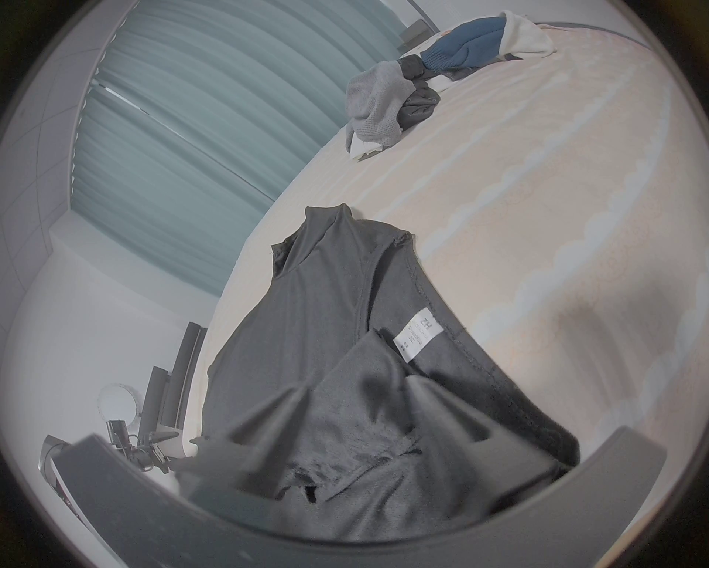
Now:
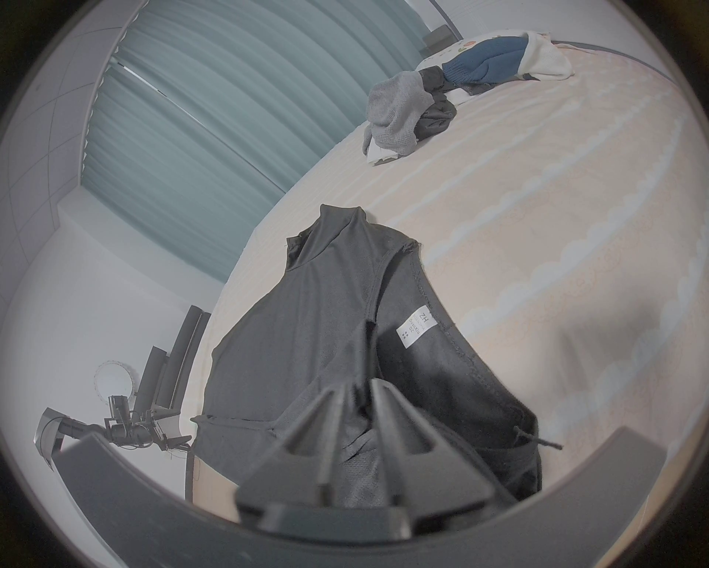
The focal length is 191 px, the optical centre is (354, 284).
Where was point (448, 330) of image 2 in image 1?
[458, 337]
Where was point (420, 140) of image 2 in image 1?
[404, 129]
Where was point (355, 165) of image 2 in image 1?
[339, 163]
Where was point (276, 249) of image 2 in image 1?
[264, 258]
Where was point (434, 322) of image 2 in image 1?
[440, 328]
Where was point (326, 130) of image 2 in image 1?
[311, 135]
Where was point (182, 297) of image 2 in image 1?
[179, 315]
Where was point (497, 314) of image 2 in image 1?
[518, 312]
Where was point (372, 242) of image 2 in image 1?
[359, 240]
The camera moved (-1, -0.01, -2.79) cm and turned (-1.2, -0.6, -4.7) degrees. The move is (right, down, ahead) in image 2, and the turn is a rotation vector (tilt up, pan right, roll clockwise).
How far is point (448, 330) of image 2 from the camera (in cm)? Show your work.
In image 1: (458, 337)
Lens distortion: too large to triangulate
Estimated depth ≈ 12.4 cm
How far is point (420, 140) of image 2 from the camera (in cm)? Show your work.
In image 1: (404, 129)
Lens distortion: too large to triangulate
Estimated depth ≈ 29.9 cm
